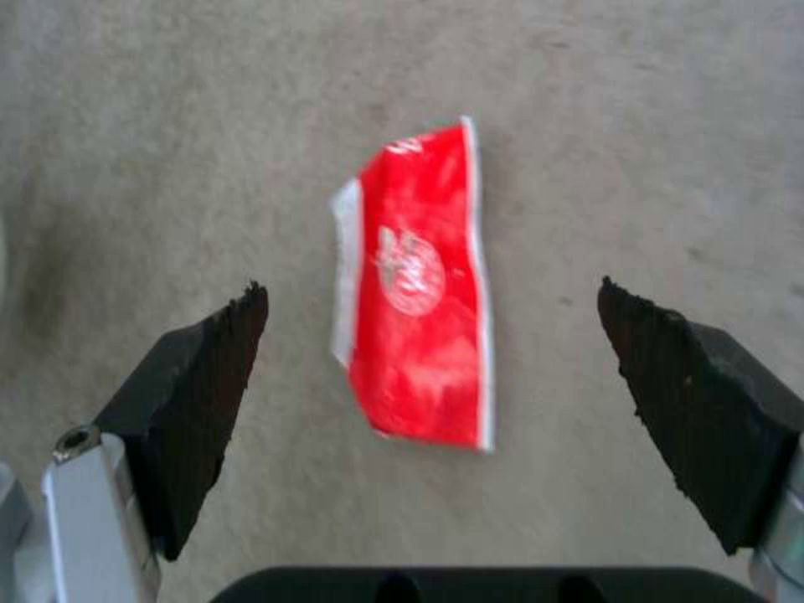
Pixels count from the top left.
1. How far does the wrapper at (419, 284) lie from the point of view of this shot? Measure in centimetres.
about 25.1cm
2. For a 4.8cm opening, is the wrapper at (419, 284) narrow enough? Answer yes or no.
no
